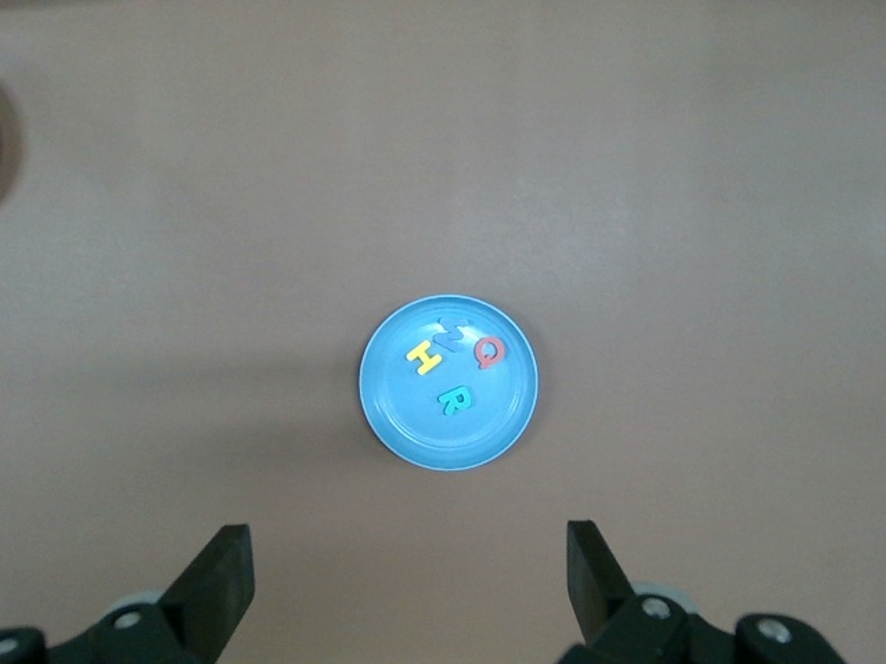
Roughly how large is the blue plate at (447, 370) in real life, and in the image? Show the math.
Real size ≈ 19.8 cm
Opposite edges: (359, 382), (537, 382)
Size in the image = 537 - 359 = 178 px
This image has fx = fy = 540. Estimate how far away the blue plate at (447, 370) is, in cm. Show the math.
Depth = focal length * real size / size in the image = 540 * 19.8 / 178 = 60.1 cm
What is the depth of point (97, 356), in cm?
61.7
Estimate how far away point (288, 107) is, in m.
0.595
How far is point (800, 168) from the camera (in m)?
0.597
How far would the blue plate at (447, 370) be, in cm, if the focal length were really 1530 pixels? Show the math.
Depth = focal length * real size / size in the image = 1530 * 19.8 / 178 = 170.2 cm
